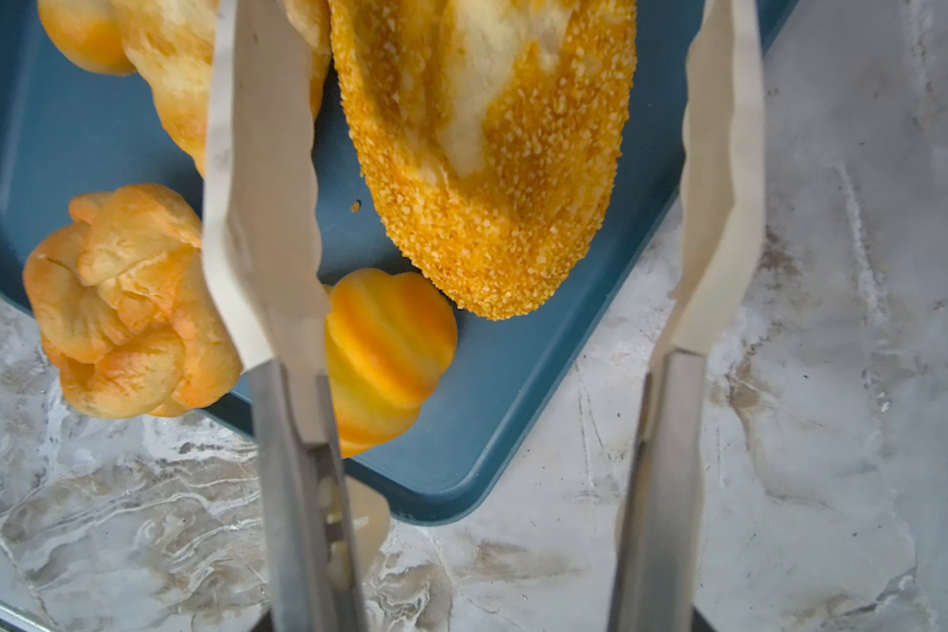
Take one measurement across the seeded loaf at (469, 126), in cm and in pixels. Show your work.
Physical size: about 7.3 cm
Endpoints: (350, 126), (624, 126)
Size in the image = 624 - 350 = 274 px
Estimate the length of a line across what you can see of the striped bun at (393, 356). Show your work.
Physical size: about 6.2 cm
Endpoints: (381, 271), (405, 432)
Size in the image = sqrt((405 - 381)^2 + (432 - 271)^2) = 163 px
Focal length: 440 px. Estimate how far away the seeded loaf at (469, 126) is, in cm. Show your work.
Distance from the camera = focal length * physical size / size in the image = 440 * 7.3 / 274 = 11.7 cm
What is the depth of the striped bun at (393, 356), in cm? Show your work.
Distance from the camera = focal length * physical size / size in the image = 440 * 6.2 / 163 = 16.7 cm
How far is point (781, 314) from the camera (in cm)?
19.8
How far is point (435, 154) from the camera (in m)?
0.109
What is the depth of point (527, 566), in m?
0.240
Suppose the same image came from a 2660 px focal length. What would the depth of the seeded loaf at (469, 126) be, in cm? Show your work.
Distance from the camera = focal length * physical size / size in the image = 2660 * 7.3 / 274 = 70.9 cm
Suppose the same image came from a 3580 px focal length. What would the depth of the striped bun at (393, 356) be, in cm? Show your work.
Distance from the camera = focal length * physical size / size in the image = 3580 * 6.2 / 163 = 136.2 cm
